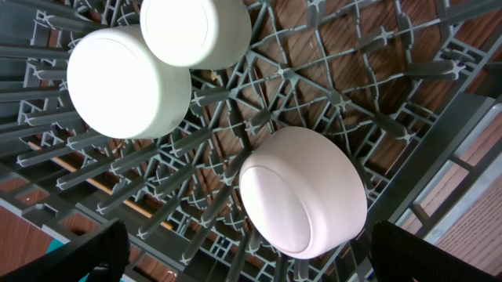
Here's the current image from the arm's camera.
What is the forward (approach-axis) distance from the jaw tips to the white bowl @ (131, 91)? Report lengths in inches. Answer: around 5.8 in
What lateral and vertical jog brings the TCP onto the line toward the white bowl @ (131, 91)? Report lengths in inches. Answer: left 4.1 in; up 0.7 in
